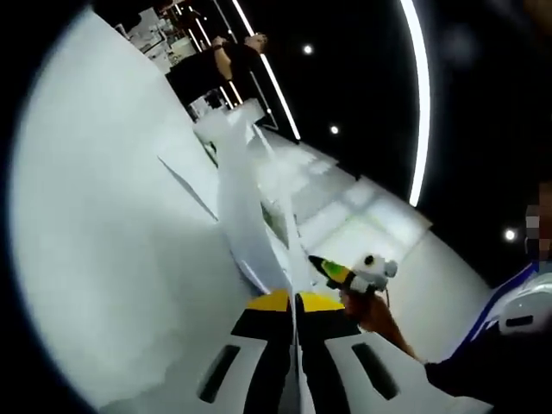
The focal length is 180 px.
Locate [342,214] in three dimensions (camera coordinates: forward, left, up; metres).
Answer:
(3.016, -0.884, -0.119)

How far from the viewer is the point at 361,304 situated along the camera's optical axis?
30.0cm

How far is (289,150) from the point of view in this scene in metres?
4.733

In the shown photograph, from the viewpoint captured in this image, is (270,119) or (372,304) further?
(270,119)

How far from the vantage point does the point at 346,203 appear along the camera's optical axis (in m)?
3.140

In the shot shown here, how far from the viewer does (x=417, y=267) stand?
6.657ft

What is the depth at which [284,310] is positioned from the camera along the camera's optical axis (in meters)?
0.084

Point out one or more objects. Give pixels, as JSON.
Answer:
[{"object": "papers", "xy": [241, 207]}]

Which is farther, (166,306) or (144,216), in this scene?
(144,216)

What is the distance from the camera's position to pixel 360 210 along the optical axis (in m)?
2.949

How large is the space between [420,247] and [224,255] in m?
2.887

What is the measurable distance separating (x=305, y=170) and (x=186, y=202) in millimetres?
3941

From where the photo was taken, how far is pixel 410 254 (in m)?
2.188

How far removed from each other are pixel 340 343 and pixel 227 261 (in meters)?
0.173

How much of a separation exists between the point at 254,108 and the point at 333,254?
16.183ft

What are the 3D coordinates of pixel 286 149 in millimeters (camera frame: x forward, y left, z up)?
(4784, 112, 1566)

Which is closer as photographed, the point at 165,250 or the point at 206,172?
the point at 165,250

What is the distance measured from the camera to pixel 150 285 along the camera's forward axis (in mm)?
68
